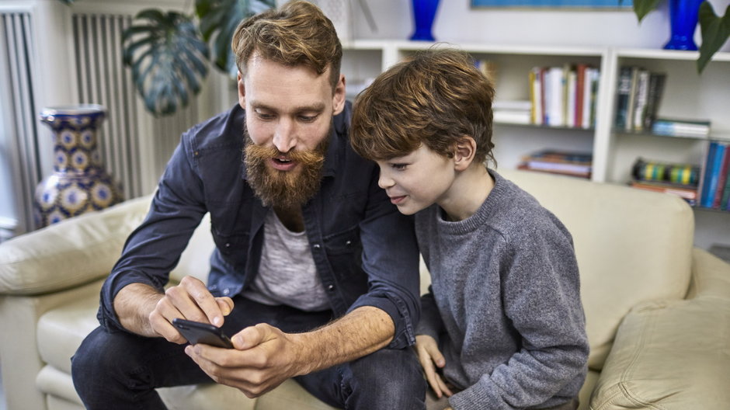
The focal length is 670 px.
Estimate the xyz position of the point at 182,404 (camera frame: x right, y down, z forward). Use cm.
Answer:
(-41, 45, 151)

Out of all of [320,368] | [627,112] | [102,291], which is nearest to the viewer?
[320,368]

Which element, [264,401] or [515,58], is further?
[515,58]

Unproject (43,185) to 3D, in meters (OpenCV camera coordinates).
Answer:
(-1.28, -0.08, 2.66)

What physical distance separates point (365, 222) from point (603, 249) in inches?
23.8

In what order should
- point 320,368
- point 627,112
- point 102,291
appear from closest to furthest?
point 320,368, point 102,291, point 627,112

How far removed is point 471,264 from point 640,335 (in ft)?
1.38

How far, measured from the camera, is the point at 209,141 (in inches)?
58.2

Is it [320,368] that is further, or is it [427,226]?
[427,226]

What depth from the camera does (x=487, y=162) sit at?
4.37 feet

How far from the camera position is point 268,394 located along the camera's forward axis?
56.1 inches

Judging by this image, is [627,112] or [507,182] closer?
[507,182]

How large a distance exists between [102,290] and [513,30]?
2.22 m

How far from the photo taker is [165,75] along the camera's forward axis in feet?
9.62

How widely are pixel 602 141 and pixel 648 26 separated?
1.67 ft

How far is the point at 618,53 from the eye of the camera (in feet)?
8.46

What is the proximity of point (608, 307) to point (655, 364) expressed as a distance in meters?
0.32

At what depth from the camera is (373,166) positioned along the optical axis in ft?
4.74

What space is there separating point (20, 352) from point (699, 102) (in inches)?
102

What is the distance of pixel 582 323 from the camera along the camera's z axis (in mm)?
1218

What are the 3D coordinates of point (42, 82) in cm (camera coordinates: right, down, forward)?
(-136, -52, 283)

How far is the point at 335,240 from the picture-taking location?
1475mm

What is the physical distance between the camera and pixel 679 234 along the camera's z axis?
1598 millimetres
